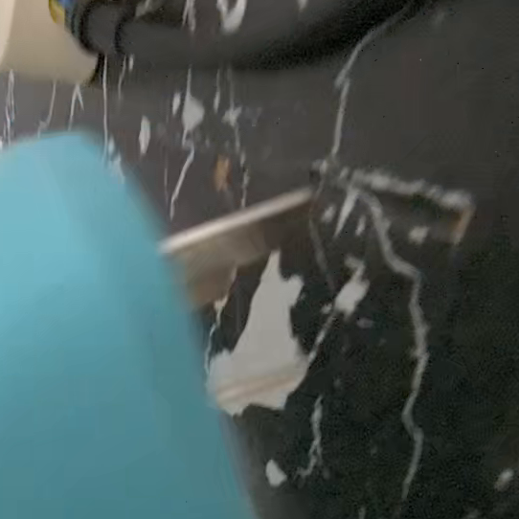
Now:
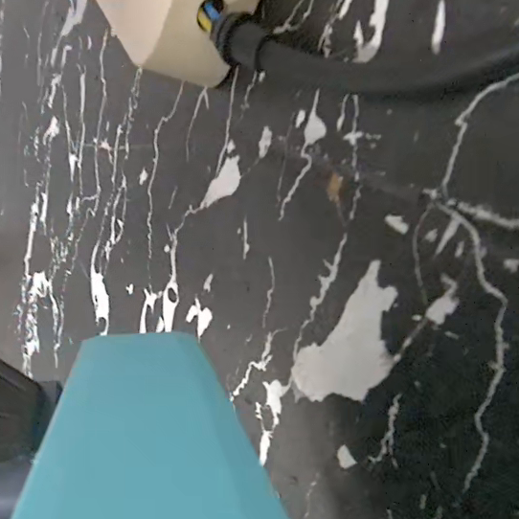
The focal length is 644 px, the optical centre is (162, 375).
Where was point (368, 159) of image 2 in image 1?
[251, 138]
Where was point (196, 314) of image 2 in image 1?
hidden
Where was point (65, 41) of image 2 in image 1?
out of view
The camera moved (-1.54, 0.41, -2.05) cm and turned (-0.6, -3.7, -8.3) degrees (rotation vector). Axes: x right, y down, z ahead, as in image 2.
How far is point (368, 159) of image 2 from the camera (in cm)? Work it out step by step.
In image 1: (251, 138)
Lens distortion: small, but non-square pixels can throw off triangulation
Estimated depth ~ 15.8 cm
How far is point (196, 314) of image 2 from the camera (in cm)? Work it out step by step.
In image 1: hidden, so can't triangulate
Estimated depth ~ 22.5 cm
